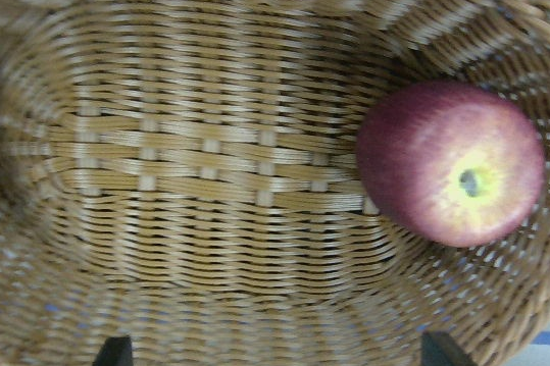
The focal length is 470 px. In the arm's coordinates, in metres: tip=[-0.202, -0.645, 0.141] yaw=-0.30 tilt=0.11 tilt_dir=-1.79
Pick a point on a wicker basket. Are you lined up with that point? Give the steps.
Wicker basket: pixel (140, 103)
Spot straight below the gripper: (257, 228)
Error right in the image: about -0.062 m
Error up in the image: about 0.075 m
Image right, in the arm's axes = (cos(yaw), sin(yaw)) = (cos(-0.30), sin(-0.30)) = (0.955, -0.296)
Image up, in the arm's axes = (-sin(yaw), cos(yaw)) = (0.296, 0.955)
Move = error right * image right + error up * image up = -0.062 * (0.955, -0.296) + 0.075 * (0.296, 0.955) = (-0.037, 0.090) m
New position = tip + move = (-0.202, -0.645) + (-0.037, 0.090) = (-0.239, -0.555) m
Distance to move = sqrt((-0.037)^2 + 0.090^2) = 0.097 m
Lined up (within 0.02 m)? 0.097 >= 0.02, so no
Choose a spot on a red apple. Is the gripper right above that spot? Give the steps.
Red apple: pixel (451, 156)
Spot straight below the gripper: (257, 228)
Error right in the image: about 0.080 m
Error up in the image: about 0.053 m
Image right, in the arm's axes = (cos(yaw), sin(yaw)) = (cos(-0.30), sin(-0.30)) = (0.955, -0.296)
Image up, in the arm's axes = (-sin(yaw), cos(yaw)) = (0.296, 0.955)
Move = error right * image right + error up * image up = 0.080 * (0.955, -0.296) + 0.053 * (0.296, 0.955) = (0.092, 0.027) m
New position = tip + move = (-0.202, -0.645) + (0.092, 0.027) = (-0.110, -0.618) m
Distance to move = sqrt(0.092^2 + 0.027^2) = 0.096 m
Lined up (within 0.02 m)? 0.096 >= 0.02, so no
